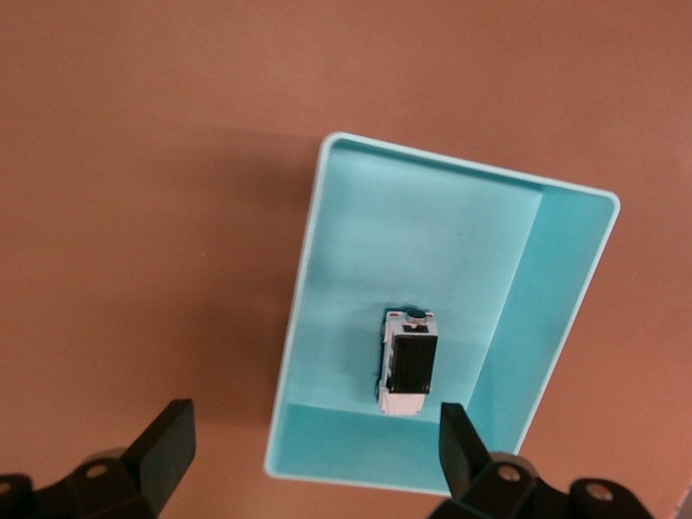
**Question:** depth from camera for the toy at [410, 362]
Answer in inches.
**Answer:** 17 inches

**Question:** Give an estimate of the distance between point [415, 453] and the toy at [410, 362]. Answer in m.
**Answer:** 0.12 meters

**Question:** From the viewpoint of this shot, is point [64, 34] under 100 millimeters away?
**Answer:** No

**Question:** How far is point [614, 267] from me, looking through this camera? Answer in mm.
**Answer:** 460 millimeters

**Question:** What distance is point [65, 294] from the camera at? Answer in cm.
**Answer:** 43 centimeters

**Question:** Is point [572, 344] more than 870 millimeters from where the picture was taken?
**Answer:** No

